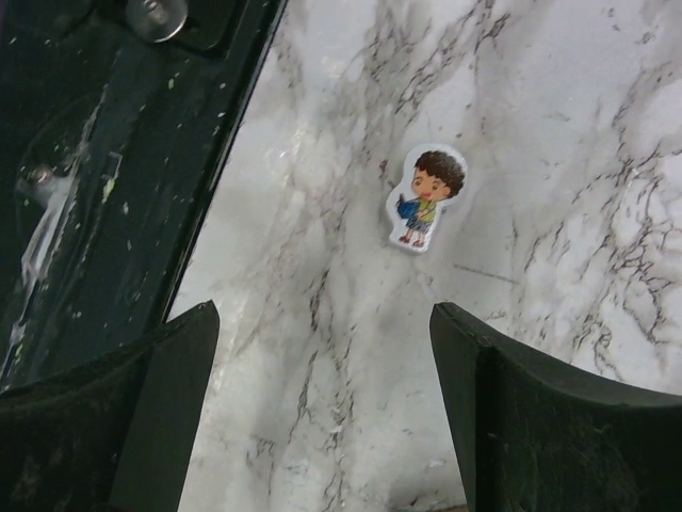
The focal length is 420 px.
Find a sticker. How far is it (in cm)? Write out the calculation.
Position in the image: (434, 170)
Opposite edges: (397, 246), (447, 147)
Size in pixels = √((447 − 397)² + (246 − 147)²) = 111 px
Actual size ≈ 5.0 cm
Distance from the camera = focal length × actual size / size in pixels = 420 × 5.0 / 111 = 18.9 cm
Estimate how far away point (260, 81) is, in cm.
20.7
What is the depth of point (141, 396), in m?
0.09
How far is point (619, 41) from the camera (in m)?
0.20
